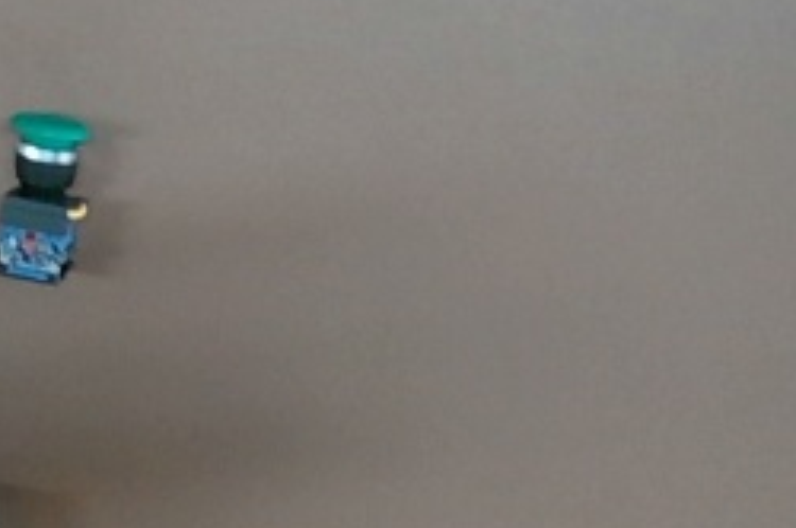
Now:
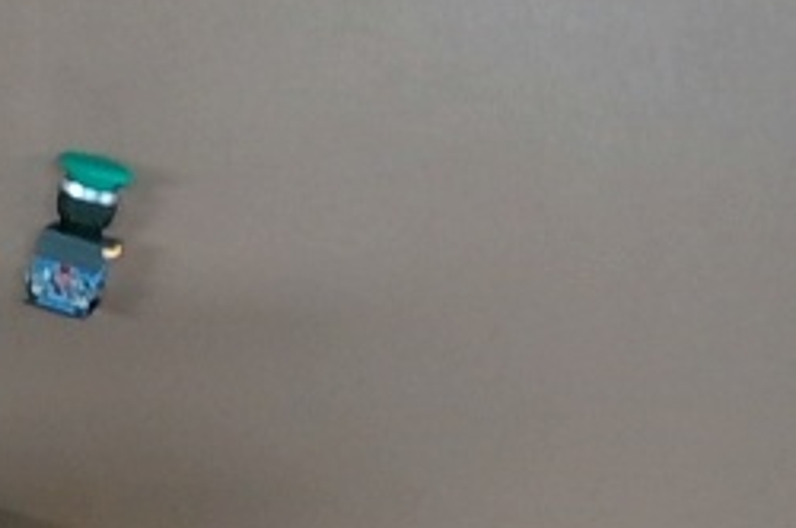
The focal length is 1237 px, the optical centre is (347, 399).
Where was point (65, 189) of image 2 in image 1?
[21, 152]
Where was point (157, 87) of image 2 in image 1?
[105, 34]
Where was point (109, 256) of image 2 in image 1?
[75, 216]
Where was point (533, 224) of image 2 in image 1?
[510, 137]
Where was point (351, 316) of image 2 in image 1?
[332, 252]
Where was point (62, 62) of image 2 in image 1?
[4, 17]
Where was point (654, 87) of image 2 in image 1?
out of view
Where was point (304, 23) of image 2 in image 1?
out of view
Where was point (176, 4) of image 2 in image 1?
out of view
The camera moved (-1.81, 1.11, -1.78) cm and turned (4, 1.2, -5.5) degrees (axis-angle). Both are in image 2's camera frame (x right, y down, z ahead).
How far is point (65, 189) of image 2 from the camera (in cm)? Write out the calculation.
In image 1: (21, 152)
Lens distortion: small
With the camera's turn undone = (21, 152) rotated by (-4, -1.2, 5.5) degrees = (18, 208)
Disparity in x = 18 − 65 = -47 px
Pixels from centre = 18 − 347 = -329 px
Depth = (focal length × move right − pixels from centre × move ahead) / disparity = (1237 × (-1.81) − (-329) × (-1.78)) / (-47) = (-2238.97 − 585.62) / (-47) = -2824.59 / (-47) = 60.1 cm
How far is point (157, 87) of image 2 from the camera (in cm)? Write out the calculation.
In image 1: (105, 34)
Lens distortion: small
With the camera's turn undone = (105, 34) rotated by (-4, -1.2, 5.5) degrees = (114, 103)
Disparity in x = 114 − 157 = -43 px
Pixels from centre = 114 − 347 = -233 px
Depth = (focal length × move right − pixels from centre × move ahead) / disparity = (1237 × (-1.81) − (-233) × (-1.78)) / (-43) = (-2238.97 − 414.74) / (-43) = -2653.71 / (-43) = 61.7 cm
